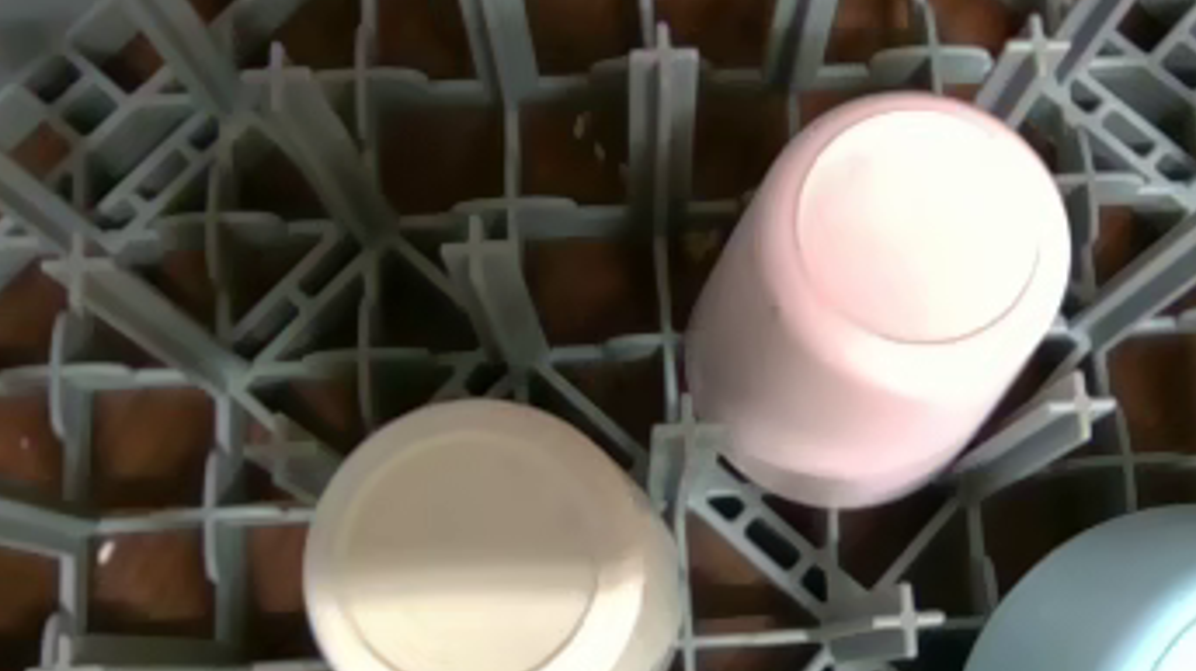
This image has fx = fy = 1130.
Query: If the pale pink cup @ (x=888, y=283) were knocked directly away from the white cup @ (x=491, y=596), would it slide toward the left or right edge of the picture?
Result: right
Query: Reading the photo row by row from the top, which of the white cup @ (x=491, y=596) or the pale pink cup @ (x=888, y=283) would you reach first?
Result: the pale pink cup
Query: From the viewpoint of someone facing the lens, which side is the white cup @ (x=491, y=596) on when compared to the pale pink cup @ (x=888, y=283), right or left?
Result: right
